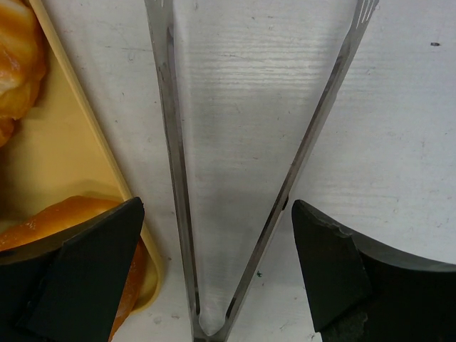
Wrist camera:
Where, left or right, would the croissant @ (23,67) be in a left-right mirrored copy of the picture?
right

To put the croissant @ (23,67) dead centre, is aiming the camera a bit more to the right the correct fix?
no

